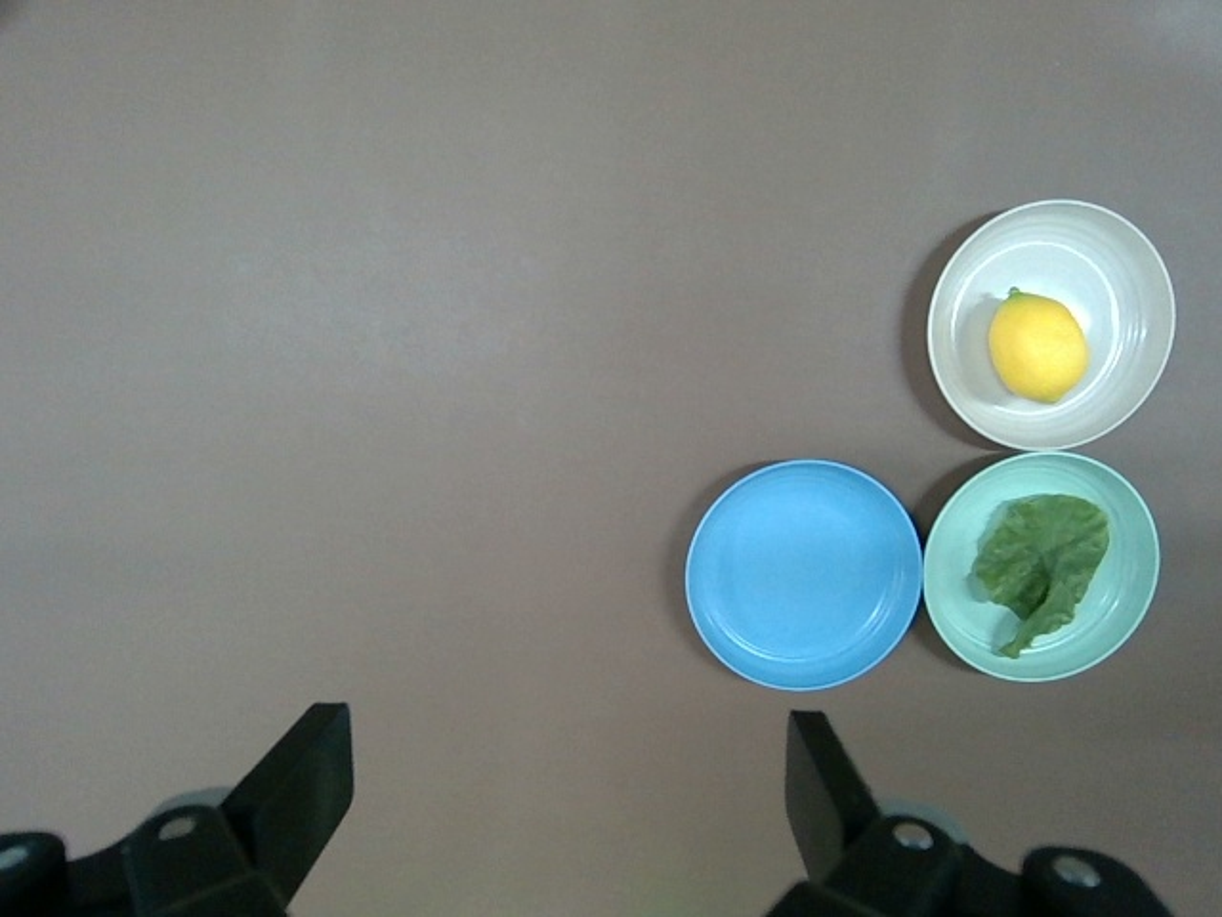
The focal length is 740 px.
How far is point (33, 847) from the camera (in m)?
0.100
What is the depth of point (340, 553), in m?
0.638
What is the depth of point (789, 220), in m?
0.600
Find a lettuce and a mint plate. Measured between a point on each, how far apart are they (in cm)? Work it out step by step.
Lettuce: at (1041, 558), depth ~ 62.6 cm
Mint plate: at (1131, 612), depth ~ 62.4 cm
Gap across the image ~ 8.8 cm
Depth gap = 62.6 - 62.4 = 0.2 cm
Distance = sqrt(gap across the image**2 + depth gap**2) = sqrt(8.8**2 + 0.2**2) = 8.8 cm
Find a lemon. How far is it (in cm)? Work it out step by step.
Position in the image: (1035, 344)
Edges: (1023, 395), (1052, 300)
Size in pixels = sqrt((1052 - 1023)**2 + (395 - 300)**2) = 99 px
Actual size ~ 7.5 cm
Depth = focal length * actual size / size in pixels = 740 * 7.5 / 99 = 56.1 cm
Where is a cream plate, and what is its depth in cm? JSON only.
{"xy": [1127, 287], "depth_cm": 59.2}
